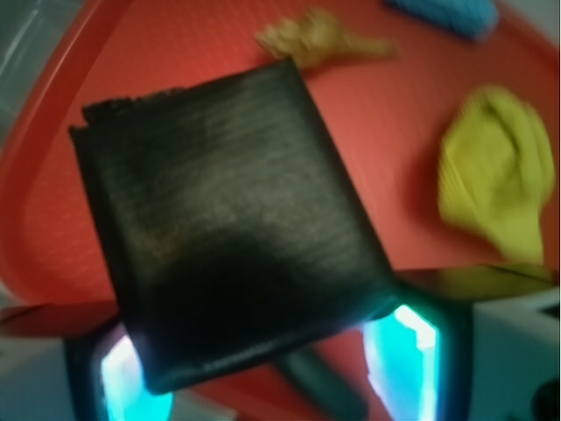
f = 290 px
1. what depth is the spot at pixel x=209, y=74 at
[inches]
Depth: 6.4 inches.
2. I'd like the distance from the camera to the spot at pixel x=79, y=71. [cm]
Around 16.2 centimeters.
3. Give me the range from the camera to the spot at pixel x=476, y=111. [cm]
12.8 centimeters.
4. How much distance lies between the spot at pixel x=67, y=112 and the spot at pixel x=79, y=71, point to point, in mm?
Around 26 millimeters.
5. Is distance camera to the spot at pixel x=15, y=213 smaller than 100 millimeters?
no
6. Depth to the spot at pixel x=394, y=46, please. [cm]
16.1 centimeters, roughly.
